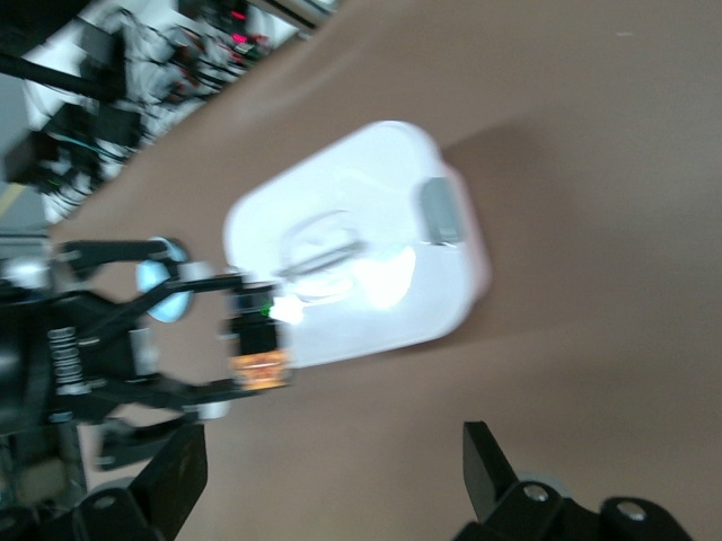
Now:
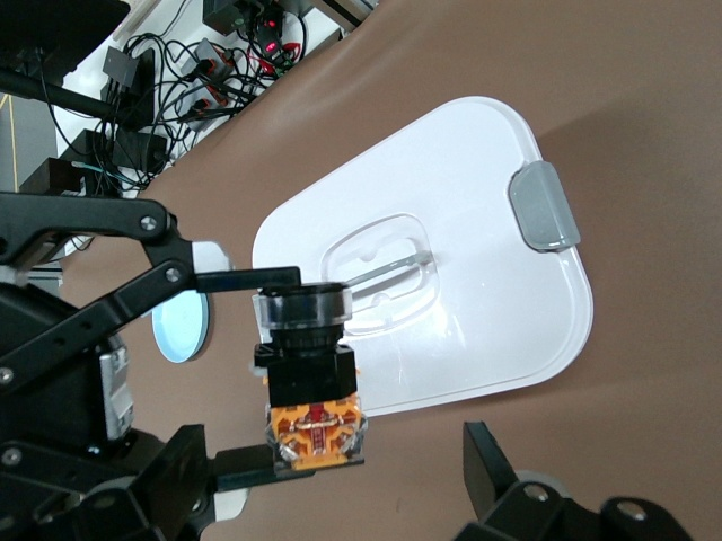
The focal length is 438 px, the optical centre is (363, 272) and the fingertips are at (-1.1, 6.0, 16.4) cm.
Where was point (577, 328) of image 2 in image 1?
[462, 300]
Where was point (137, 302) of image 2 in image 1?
[151, 301]
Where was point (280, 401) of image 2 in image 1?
[235, 353]
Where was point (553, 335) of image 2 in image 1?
[444, 304]
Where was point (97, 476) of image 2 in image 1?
[136, 394]
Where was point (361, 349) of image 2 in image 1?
[312, 313]
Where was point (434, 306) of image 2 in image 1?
[364, 282]
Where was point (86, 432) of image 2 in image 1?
[127, 372]
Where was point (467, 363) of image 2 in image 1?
[387, 324]
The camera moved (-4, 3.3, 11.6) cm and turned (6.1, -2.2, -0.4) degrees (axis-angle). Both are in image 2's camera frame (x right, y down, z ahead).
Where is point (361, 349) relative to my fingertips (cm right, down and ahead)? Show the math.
Match in image 1: (312, 313)
Lens distortion: small
Without the rotation = (312, 313) rotated by (-6.1, 2.2, 0.4) degrees = (328, 360)
Parallax in x = 328 − 361 = -33 px
Pixels from centre = 328 − 363 = -35 px
Depth = (focal length × move right − pixels from centre × move ahead) / parallax = (438 × (-4) − (-35) × 11.6) / (-33) = (-1752 − (-406)) / (-33) = -1346 / (-33) = 40.8 cm
Right of the camera = (x − centre x) × depth / focal length = (361 − 363) × 40.8 / 438 = -0.2 cm
Down from the camera = (y − centre y) × depth / focal length = (349 − 272) × 40.8 / 438 = 7.2 cm
Offset = (right, down, depth) − fingertips = (-0.2, 7.2, 40.8) − (-1.1, 6.0, 16.4) = (0.9, 1.2, 24.4) cm
Would the fingertips close on that exact spot? no
